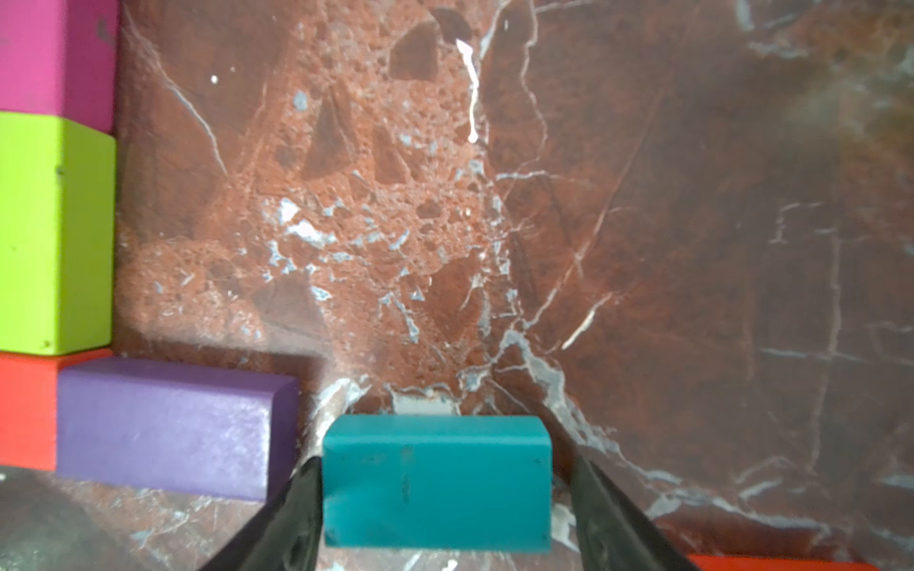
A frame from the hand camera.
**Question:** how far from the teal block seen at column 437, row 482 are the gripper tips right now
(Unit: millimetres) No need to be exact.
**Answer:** 12 mm.

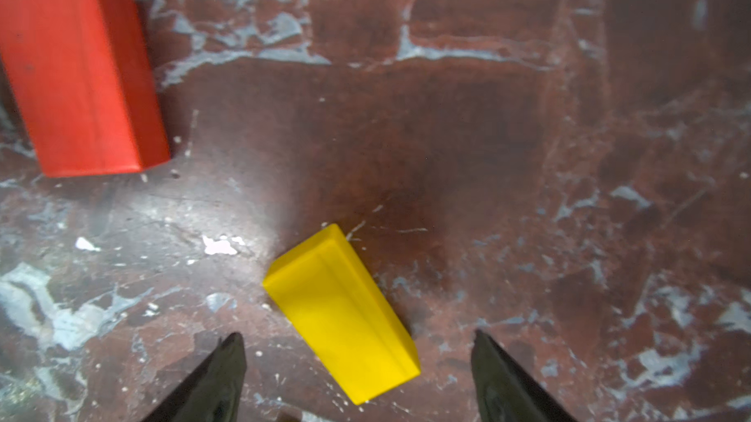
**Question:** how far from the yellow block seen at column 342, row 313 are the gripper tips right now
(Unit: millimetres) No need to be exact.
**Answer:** 11 mm.

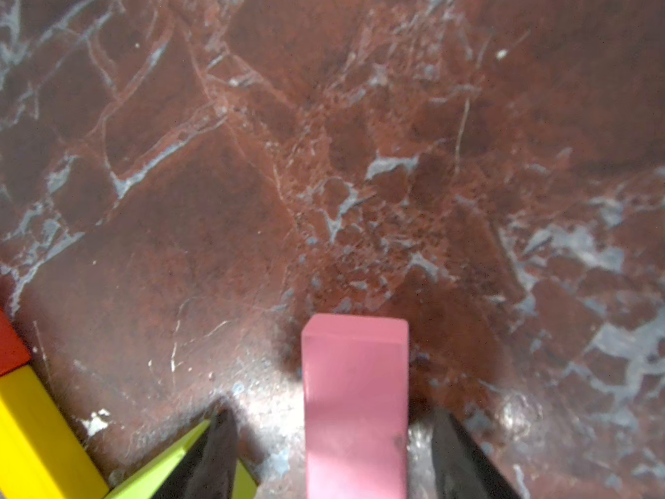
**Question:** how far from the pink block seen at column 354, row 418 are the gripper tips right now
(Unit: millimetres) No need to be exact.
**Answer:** 6 mm.

